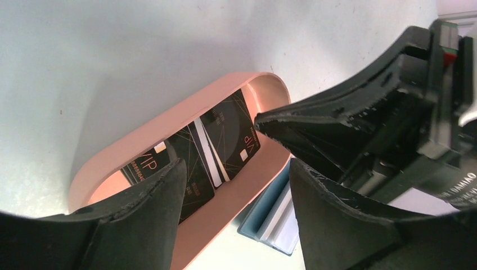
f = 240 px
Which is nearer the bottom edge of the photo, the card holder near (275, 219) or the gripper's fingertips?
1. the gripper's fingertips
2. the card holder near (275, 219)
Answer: 2
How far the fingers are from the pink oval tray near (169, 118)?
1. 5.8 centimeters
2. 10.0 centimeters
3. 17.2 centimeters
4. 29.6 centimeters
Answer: 1
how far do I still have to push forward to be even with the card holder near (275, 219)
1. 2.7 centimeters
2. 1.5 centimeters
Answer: 1
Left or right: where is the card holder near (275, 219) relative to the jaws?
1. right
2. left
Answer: 1
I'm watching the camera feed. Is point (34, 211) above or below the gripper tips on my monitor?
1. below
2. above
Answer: 1
